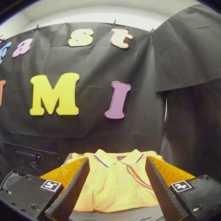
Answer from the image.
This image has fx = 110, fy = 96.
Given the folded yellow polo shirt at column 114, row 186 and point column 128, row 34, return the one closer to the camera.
The folded yellow polo shirt at column 114, row 186
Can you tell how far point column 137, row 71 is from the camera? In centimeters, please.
75.0 cm
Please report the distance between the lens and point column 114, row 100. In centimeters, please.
72.8 cm
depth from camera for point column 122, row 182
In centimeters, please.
22.2 cm
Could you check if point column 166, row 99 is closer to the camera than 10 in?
No
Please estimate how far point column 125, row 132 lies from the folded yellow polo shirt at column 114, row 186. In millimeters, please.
549 mm
